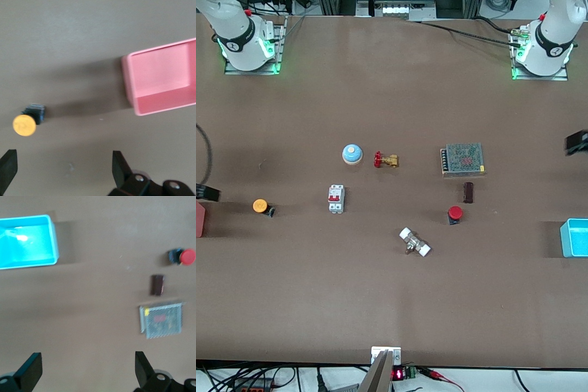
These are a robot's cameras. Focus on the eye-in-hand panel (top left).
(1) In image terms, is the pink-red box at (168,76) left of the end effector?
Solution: no
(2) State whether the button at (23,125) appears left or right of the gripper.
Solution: Easy: left.
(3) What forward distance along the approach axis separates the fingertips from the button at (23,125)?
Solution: About 11.5cm along the axis.
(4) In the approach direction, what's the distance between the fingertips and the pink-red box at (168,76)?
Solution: Still 17.6cm.
